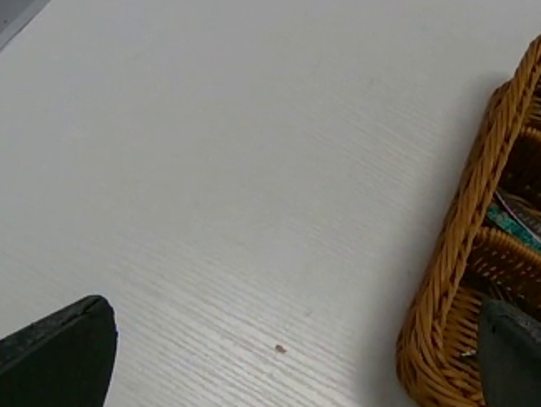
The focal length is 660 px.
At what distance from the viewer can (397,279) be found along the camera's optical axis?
16.64 inches

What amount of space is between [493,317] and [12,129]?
14.21 inches

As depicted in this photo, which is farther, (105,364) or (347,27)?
(347,27)

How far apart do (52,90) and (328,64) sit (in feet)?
0.63

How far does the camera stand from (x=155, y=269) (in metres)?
0.40

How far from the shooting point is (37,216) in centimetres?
39.9

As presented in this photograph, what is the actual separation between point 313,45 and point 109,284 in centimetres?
23.1

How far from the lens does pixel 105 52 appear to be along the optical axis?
17.97 inches

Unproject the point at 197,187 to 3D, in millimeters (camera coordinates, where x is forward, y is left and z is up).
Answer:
(425, 46, 10)

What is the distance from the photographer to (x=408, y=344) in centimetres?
36.7

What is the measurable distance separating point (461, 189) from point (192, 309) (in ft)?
0.62

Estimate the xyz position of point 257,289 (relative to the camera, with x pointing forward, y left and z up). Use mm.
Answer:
(403, 8, -53)

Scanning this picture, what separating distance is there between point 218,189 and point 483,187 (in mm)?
167

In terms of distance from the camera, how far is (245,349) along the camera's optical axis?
386mm

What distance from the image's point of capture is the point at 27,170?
1.347 ft

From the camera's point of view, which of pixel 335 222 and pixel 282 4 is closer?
pixel 335 222

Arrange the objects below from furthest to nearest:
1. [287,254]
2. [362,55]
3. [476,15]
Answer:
[476,15] > [362,55] > [287,254]

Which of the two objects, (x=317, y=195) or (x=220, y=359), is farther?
(x=317, y=195)

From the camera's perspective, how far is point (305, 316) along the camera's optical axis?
1.316 ft

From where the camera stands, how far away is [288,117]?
46.1 cm

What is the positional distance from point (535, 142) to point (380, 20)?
163 millimetres

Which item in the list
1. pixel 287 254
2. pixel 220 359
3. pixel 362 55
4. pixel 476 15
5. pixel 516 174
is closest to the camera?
pixel 220 359

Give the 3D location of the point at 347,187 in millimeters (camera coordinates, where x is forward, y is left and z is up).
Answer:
(445, -53, 10)
